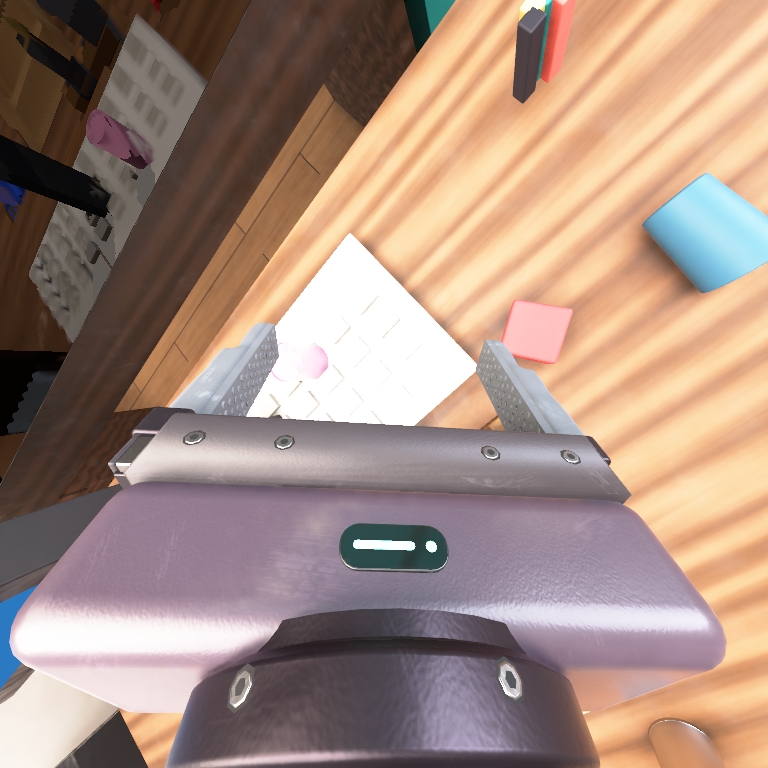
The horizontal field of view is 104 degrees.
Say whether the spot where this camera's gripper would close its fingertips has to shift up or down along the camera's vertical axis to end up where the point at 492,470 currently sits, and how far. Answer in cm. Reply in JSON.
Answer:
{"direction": "down", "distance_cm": 4.0}

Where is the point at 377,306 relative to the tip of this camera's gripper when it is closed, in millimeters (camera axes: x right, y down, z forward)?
(-7, -87, 246)

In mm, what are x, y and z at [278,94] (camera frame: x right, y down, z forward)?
(-146, -400, 409)

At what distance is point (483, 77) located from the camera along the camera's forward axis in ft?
1.195

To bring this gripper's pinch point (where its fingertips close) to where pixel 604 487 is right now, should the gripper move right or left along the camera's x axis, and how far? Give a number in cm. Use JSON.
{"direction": "right", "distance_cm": 5.2}

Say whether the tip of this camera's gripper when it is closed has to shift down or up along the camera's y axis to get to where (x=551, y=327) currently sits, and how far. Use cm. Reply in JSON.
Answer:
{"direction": "up", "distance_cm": 4.0}

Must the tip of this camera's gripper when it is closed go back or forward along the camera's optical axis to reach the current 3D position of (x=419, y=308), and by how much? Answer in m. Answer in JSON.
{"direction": "forward", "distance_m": 0.226}

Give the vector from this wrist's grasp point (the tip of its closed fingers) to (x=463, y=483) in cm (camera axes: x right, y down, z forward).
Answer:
(1.9, 4.2, -9.7)

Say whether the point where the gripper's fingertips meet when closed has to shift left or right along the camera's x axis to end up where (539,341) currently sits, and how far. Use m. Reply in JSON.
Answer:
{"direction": "right", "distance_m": 0.169}

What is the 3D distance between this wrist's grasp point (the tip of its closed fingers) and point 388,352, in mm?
246

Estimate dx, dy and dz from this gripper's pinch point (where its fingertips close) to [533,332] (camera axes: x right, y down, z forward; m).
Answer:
(0.163, -0.036, 0.157)

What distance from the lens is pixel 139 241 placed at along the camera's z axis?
43.4 centimetres

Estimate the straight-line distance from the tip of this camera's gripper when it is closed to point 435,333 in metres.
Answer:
0.236

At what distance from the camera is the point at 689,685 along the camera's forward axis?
333 mm

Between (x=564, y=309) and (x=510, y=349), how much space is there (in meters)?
0.065

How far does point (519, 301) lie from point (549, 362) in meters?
0.073

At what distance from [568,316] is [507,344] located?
0.064 metres

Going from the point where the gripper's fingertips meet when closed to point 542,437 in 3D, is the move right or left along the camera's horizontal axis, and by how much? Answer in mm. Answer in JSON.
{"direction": "right", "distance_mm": 45}

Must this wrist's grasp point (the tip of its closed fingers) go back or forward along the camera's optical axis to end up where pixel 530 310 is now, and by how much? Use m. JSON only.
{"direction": "forward", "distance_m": 0.156}

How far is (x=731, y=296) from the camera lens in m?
0.300
